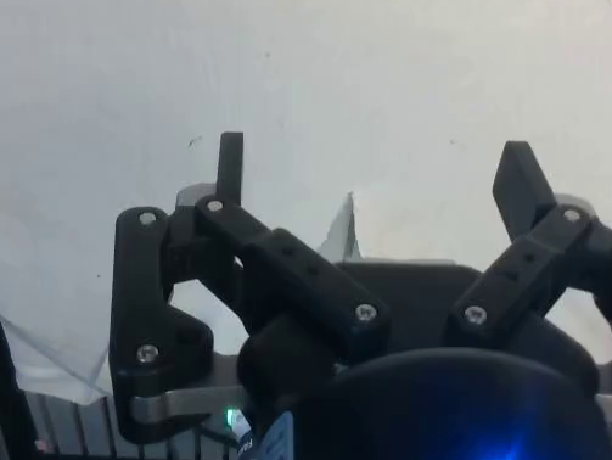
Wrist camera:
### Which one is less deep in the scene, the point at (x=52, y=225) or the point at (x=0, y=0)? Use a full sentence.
The point at (x=52, y=225) and the point at (x=0, y=0) differ in depth, and the closer of them is the point at (x=0, y=0).

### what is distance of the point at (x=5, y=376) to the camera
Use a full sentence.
As far as I can tell, the point at (x=5, y=376) is 0.968 meters from the camera.

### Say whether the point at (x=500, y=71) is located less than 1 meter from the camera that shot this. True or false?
True.

